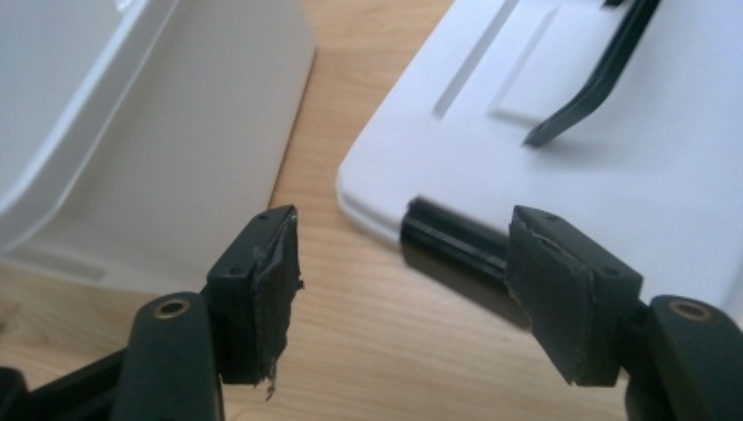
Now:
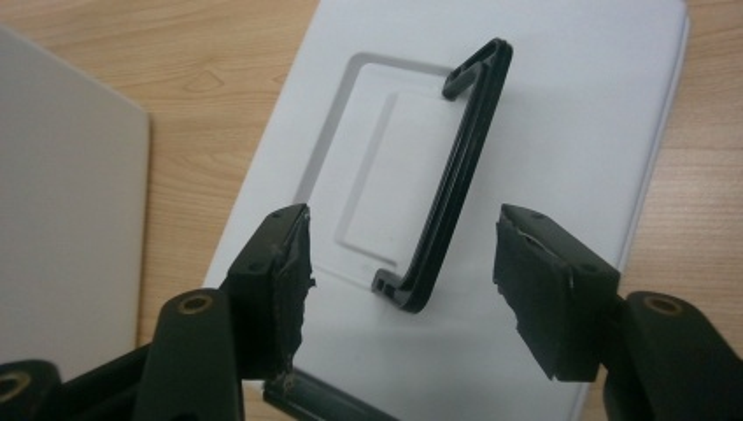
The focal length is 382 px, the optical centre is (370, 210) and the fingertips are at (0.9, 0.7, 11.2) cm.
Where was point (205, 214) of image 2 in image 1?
[352, 115]
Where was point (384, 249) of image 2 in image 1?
[539, 111]
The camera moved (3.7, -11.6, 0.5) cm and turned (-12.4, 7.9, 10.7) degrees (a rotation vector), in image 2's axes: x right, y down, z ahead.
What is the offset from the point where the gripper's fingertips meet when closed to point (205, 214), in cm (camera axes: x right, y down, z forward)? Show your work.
Same point in image 1: (352, 115)
Lens distortion: small
Without the rotation = (352, 115) rotated by (12.4, -7.9, -10.7) degrees = (267, 29)
Disparity in y = 29 - 214 = -185 px
Pixels from centre = 29 - 210 = -181 px
Depth = (focal length · move down - pixels from centre · move ahead) / disparity = (382 · (-11.6) - (-181) · 0.5) / (-185) = (-4431.2 - (-90.5)) / (-185) = -4340.7 / (-185) = 23.5 cm
Right of the camera = (x - centre x) · depth / focal length = (205 - 370) · 23.5 / 382 = -10.2 cm
Down from the camera = (y - centre y) · depth / focal length = (214 - 210) · 23.5 / 382 = 0.2 cm
From the fingertips = (right, down, depth) - fingertips = (-10.2, 0.2, 23.5) - (0.9, 0.7, 11.2) = (-11.1, -0.5, 12.3) cm
Would the fingertips close on that exact spot? no
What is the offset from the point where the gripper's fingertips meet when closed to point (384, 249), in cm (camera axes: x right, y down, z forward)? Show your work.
Same point in image 1: (539, 111)
Lens distortion: small
Without the rotation = (539, 111) rotated by (12.4, -7.9, -10.7) degrees = (462, -3)
Disparity in y = -3 - 249 = -252 px
Pixels from centre = -3 - 210 = -213 px
Depth = (focal length · move down - pixels from centre · move ahead) / disparity = (382 · (-11.6) - (-213) · 0.5) / (-252) = (-4431.2 - (-106.5)) / (-252) = -4324.7 / (-252) = 17.2 cm
Right of the camera = (x - centre x) · depth / focal length = (384 - 370) · 17.2 / 382 = 0.6 cm
Down from the camera = (y - centre y) · depth / focal length = (249 - 210) · 17.2 / 382 = 1.8 cm
From the fingertips = (right, down, depth) - fingertips = (0.6, 1.8, 17.2) - (0.9, 0.7, 11.2) = (-0.3, 1.1, 6.0) cm
Would the fingertips close on that exact spot? no
